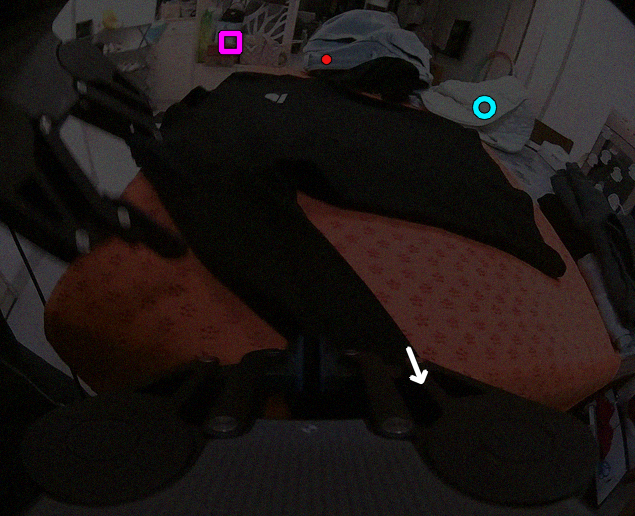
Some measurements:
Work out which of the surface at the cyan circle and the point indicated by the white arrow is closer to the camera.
point indicated by the white arrow
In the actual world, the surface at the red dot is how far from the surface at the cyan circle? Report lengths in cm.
46.5
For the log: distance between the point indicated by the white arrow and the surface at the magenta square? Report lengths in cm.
277.8
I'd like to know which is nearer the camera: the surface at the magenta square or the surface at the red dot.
surface at the red dot
